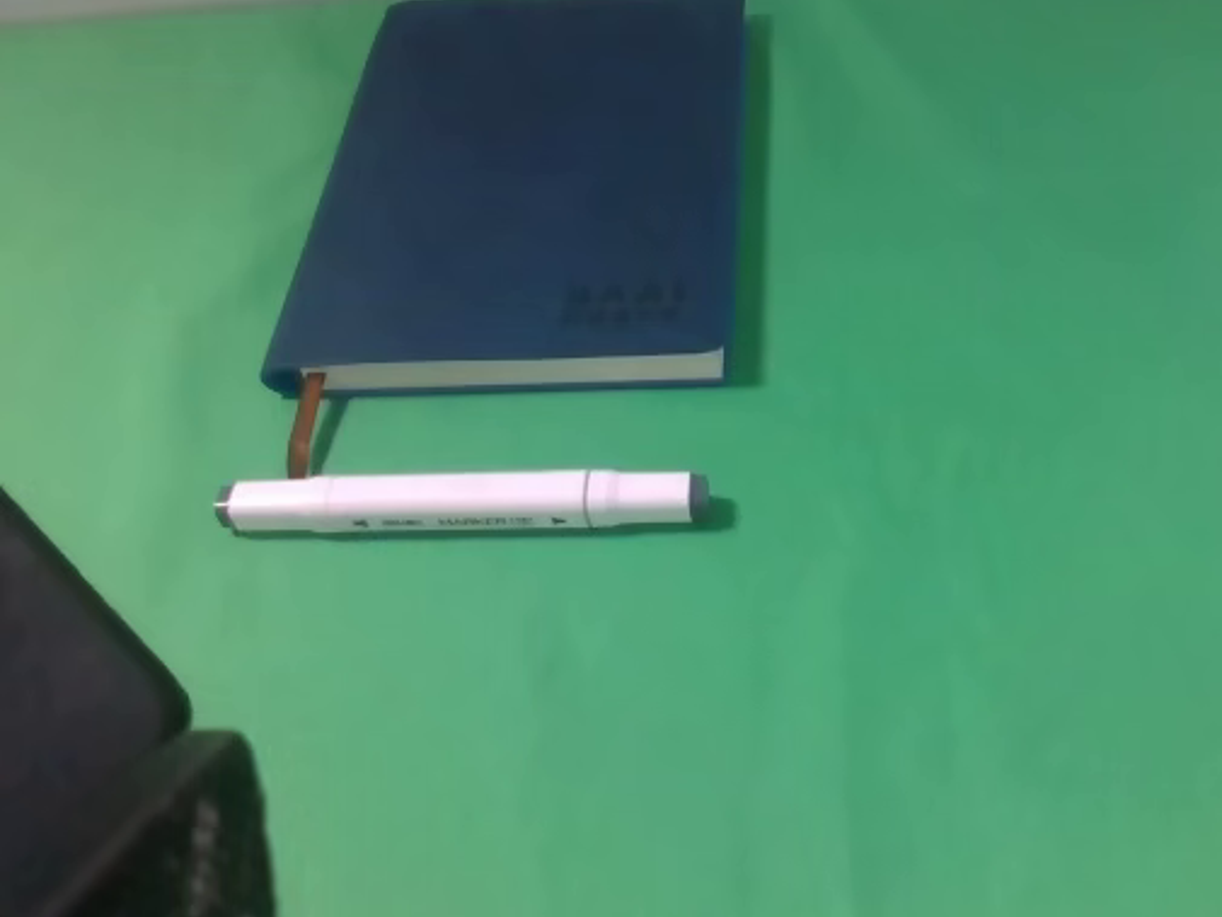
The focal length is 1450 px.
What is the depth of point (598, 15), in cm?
62.0
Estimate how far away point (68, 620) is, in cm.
44.0
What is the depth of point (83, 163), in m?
0.604
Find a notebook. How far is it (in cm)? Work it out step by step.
Location: (523, 226)
Endpoints: (322, 195), (738, 182)
Span in the image = sqrt((738 - 322)**2 + (195 - 182)**2) = 416 px
Real span ~ 15.8 cm
Depth = focal length * real span / span in the image = 1450 * 15.8 / 416 = 55.1 cm
